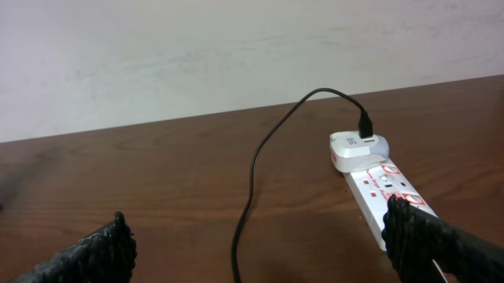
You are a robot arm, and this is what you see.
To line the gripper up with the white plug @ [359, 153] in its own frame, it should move 14 cm to the right and 8 cm down.
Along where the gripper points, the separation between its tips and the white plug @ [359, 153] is 21 cm.
